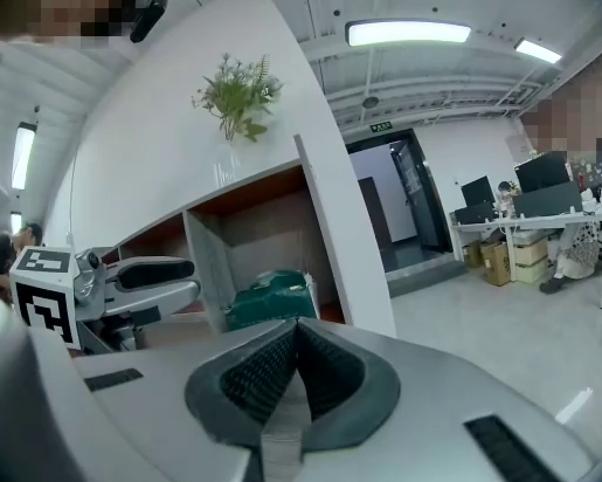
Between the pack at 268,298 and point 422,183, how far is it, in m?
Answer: 3.648 m
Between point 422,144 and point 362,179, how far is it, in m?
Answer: 1.351 m
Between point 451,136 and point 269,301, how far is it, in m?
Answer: 4.252 m
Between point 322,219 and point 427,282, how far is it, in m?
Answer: 3.072 m
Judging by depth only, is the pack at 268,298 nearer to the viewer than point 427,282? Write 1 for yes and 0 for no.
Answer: 1
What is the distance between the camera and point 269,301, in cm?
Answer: 28.1 cm
